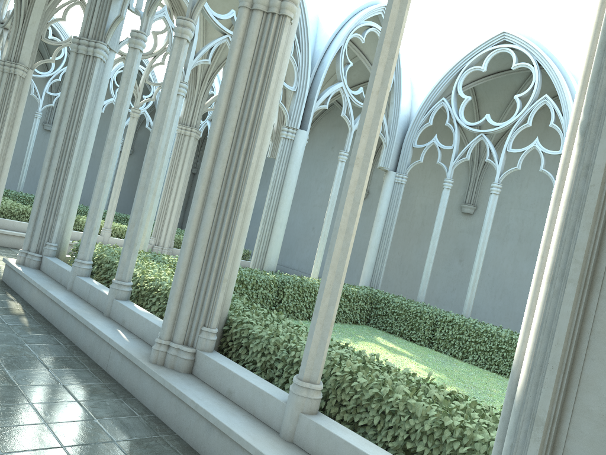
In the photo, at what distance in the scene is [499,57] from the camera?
13.7m

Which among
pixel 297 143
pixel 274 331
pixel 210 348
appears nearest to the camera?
pixel 210 348

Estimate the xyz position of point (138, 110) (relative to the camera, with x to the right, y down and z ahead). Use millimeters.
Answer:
(-4350, -3085, 13853)

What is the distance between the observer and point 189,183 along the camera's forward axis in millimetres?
29624

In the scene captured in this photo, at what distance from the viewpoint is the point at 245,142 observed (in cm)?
493

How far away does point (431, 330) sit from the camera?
38.4 ft

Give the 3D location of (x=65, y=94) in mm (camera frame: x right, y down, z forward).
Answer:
(-3763, -2109, 8332)

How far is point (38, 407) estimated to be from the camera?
423 centimetres

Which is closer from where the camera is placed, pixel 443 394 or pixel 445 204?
pixel 443 394

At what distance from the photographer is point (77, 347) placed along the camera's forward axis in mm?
6001

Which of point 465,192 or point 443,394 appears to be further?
point 465,192

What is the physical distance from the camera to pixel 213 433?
13.2 feet

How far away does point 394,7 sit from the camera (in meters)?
3.93

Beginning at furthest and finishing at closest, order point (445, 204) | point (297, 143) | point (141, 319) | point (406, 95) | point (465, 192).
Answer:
point (465, 192) > point (406, 95) > point (445, 204) > point (297, 143) > point (141, 319)

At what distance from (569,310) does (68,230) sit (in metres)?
7.99

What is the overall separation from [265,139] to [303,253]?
17204 millimetres

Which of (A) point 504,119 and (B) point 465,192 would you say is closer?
(A) point 504,119

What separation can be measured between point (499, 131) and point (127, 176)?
20.1m

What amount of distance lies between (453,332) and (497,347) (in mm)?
1042

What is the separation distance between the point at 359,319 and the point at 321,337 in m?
8.79

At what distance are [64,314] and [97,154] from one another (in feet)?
69.8

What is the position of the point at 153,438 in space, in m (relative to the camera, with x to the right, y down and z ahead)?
(-1.19, 1.68, 4.17)

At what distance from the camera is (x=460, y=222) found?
17.4 metres
